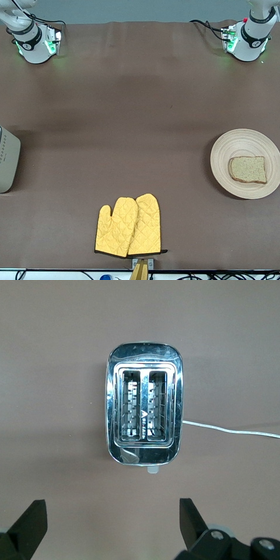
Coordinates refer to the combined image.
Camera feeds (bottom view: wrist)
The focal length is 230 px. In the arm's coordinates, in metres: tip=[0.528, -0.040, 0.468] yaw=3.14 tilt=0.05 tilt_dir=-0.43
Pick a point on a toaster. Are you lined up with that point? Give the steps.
Toaster: at (144, 411)
Going straight down, the gripper lands at: (128, 431)
Error right in the image ≈ 0.034 m
Error up in the image ≈ 0.051 m
Image right, in the arm's axes = (cos(yaw), sin(yaw)) = (cos(3.14), sin(3.14)) = (-1.000, 0.002)
Image up, in the arm's axes = (-sin(yaw), cos(yaw)) = (-0.002, -1.000)
Move = error right * image right + error up * image up = 0.034 * (-1.000, 0.002) + 0.051 * (-0.002, -1.000) = (-0.034, -0.051) m
Target = tip + move = (0.528, -0.040) + (-0.034, -0.051) = (0.494, -0.091) m
Length of the move = sqrt((-0.034)^2 + (-0.051)^2) = 0.061 m
Lined up (within 0.02 m)? 0.061 >= 0.02, so no
